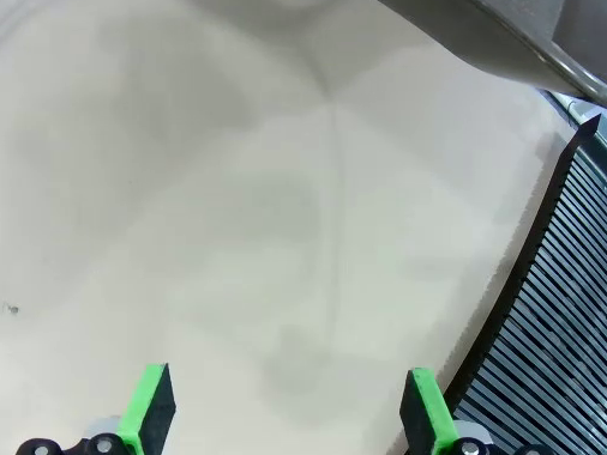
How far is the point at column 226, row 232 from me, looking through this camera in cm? 26.8 centimetres
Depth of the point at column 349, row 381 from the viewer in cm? 26.4 centimetres
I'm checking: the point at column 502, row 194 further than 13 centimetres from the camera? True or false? true
